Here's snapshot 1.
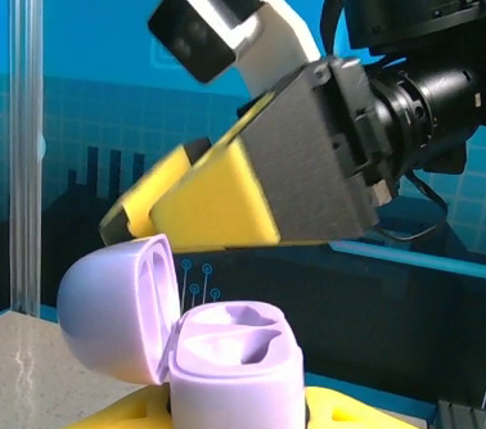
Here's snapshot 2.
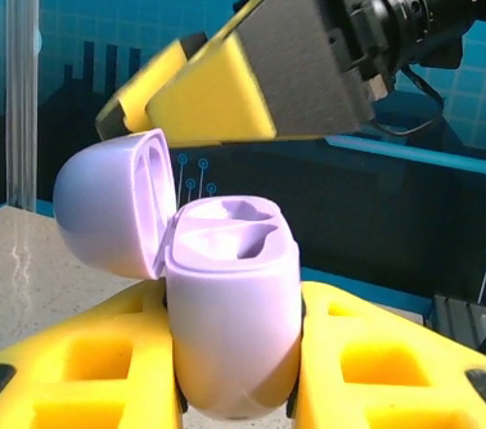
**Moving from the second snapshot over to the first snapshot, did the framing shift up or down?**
Up.

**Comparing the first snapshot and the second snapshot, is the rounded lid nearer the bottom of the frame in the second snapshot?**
No.

